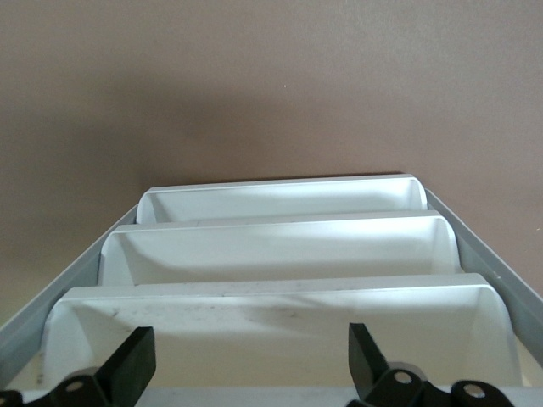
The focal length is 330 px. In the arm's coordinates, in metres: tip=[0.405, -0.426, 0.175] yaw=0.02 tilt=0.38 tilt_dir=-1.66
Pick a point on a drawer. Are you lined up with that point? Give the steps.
Drawer: pixel (271, 326)
Where the gripper would land: (253, 331)
Gap right in the image ≈ 0.009 m
Gap up in the image ≈ -0.017 m
Image right, in the arm's axes = (cos(yaw), sin(yaw)) = (cos(0.02), sin(0.02)) = (1.000, 0.020)
Image up, in the arm's axes = (-sin(yaw), cos(yaw)) = (-0.020, 1.000)
Move = gap right × image right + gap up × image up = 0.009 × (1.000, 0.020) + (-0.017) × (-0.020, 1.000) = (0.009, -0.017) m
Target = tip + move = (0.405, -0.426) + (0.009, -0.017) = (0.414, -0.443) m
Distance to move = √(0.009² + (-0.017)²) = 0.019 m
Lined up (within 0.02 m)? 0.019 < 0.02, so yes
